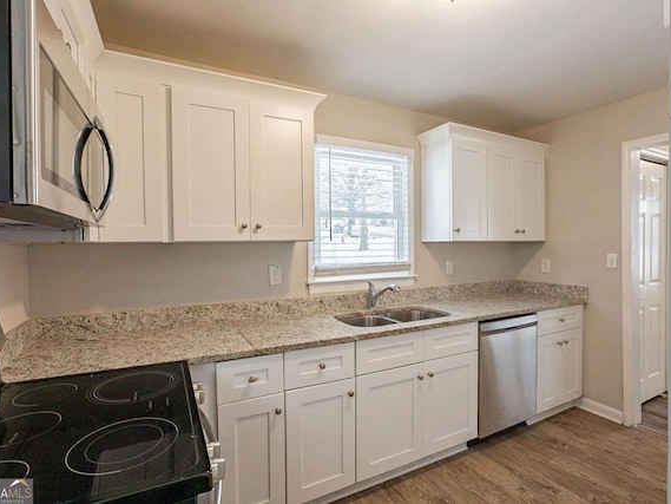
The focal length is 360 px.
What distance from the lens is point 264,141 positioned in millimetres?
1950

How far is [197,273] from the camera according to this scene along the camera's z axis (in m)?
2.08

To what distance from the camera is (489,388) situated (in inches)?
92.7

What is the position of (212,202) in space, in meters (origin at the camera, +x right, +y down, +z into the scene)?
(-0.63, -0.25, 1.83)

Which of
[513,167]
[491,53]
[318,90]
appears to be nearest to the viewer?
[491,53]

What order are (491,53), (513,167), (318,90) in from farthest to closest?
(513,167) → (318,90) → (491,53)

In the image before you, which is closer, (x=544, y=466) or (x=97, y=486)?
(x=97, y=486)

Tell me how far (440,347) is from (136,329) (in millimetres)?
1718

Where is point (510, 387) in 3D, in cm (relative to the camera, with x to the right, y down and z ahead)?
(119, 93, 245)

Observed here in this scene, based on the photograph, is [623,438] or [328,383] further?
[623,438]

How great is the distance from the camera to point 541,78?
2.33 m

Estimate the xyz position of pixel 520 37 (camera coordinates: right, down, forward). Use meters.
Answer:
(0.96, -1.12, 1.87)

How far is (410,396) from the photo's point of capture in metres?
2.05

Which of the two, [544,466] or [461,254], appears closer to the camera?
[544,466]

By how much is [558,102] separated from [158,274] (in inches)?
120

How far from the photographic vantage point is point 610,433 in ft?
8.38

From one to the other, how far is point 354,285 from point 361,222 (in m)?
0.47

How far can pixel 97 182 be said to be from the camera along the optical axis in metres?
1.04

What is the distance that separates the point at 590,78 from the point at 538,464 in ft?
8.11

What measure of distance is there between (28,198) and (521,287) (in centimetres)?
359

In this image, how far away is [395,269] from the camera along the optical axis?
2.78 meters

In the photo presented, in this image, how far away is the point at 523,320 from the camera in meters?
2.50

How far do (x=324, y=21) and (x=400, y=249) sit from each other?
1650 millimetres
